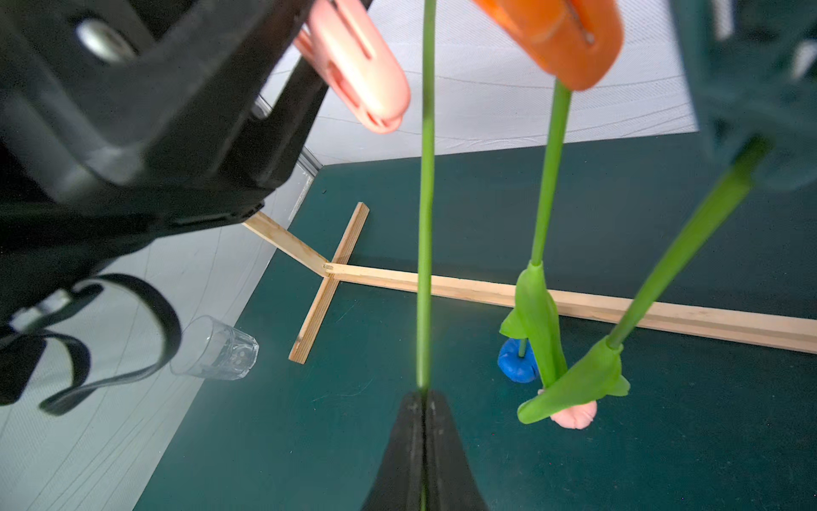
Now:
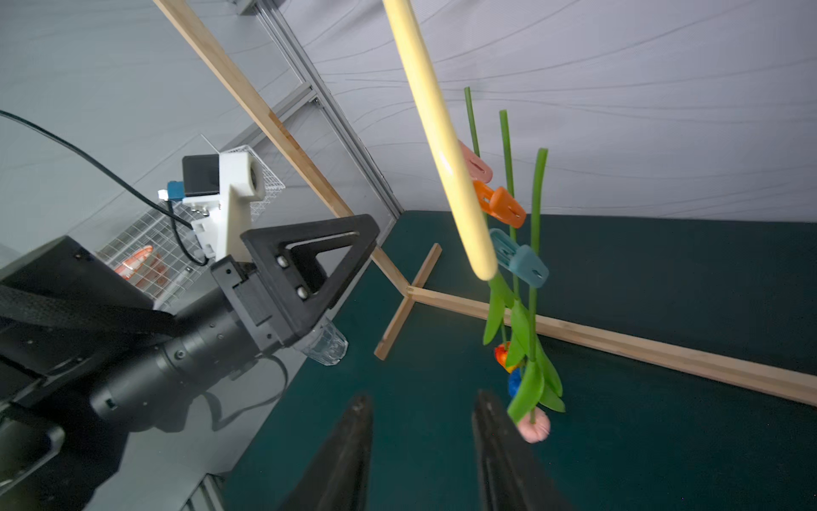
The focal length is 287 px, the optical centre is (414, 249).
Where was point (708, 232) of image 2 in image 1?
[676, 151]
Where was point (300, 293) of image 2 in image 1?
moved
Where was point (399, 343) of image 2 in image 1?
[323, 337]
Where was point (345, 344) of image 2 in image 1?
[255, 348]
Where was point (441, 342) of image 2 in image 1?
[374, 330]
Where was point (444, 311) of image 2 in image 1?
[375, 289]
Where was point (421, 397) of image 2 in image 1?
[352, 407]
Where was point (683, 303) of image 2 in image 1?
[657, 243]
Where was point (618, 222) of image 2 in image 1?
[572, 151]
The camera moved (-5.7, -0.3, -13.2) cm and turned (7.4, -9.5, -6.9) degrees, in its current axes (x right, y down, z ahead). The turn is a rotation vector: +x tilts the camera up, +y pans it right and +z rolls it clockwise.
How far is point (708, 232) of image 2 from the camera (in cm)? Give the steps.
Match in image 1: (676, 151)
Lens distortion: small
With the camera's turn undone = (676, 151) rotated by (-7.4, 9.5, 6.9) degrees = (779, 216)
Disparity in x = 779 − 708 = 71 px
Pixels from centre = 779 − 414 = 365 px
Depth = (focal length × move right − pixels from centre × move ahead) / disparity = (287 × (-5.7) − 365 × (-13.2)) / 71 = (-1635.9 − (-4818)) / 71 = 3182.1 / 71 = 44.8 cm
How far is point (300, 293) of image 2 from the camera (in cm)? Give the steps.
Match in image 1: it moved, so can't triangulate
Depth ≈ 19.0 cm
